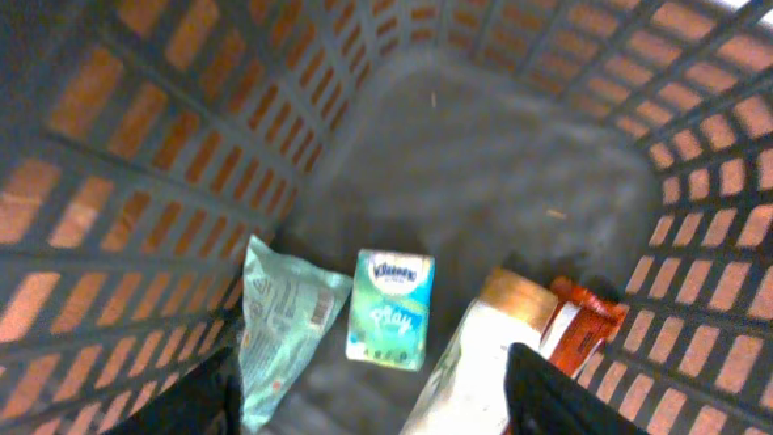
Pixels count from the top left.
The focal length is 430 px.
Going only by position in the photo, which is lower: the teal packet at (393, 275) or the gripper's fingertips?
The gripper's fingertips.

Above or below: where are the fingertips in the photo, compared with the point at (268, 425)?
Above.

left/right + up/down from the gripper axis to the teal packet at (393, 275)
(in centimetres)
1.2 centimetres to the right; 8.9 centimetres down.

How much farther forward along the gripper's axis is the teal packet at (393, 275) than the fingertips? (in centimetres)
About 17.1 centimetres.

